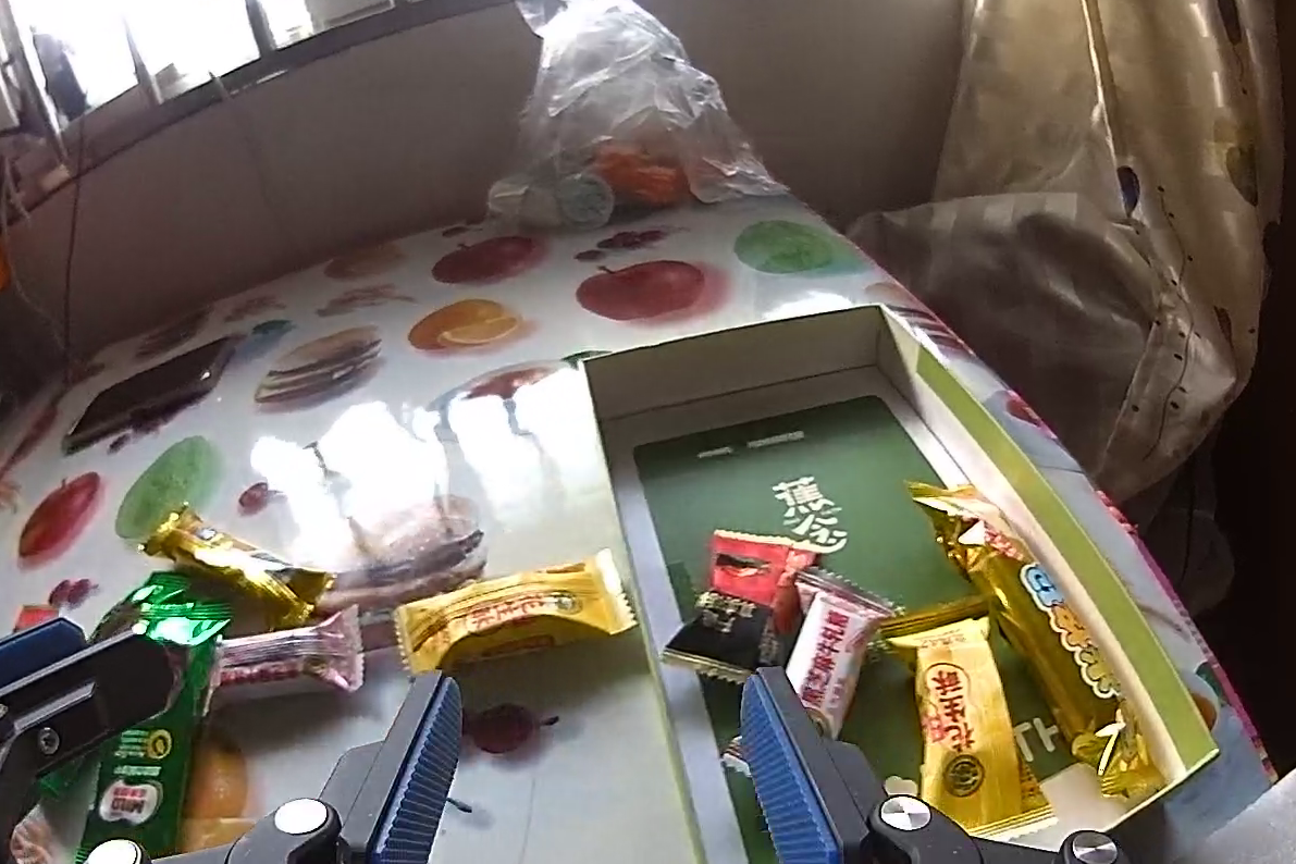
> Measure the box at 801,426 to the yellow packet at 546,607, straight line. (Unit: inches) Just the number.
5.6
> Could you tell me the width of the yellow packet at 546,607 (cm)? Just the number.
2.6
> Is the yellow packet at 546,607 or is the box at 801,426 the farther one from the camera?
box
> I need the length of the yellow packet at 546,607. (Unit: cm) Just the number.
8.2
